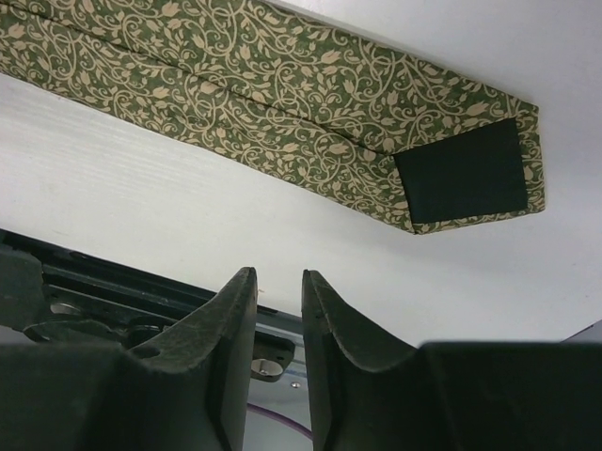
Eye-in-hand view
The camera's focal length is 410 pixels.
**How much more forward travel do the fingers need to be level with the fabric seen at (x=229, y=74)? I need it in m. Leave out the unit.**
0.07

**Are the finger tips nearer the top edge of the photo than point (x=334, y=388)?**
yes

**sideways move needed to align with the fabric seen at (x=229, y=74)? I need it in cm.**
left: 2

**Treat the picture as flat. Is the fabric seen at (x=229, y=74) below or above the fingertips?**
above

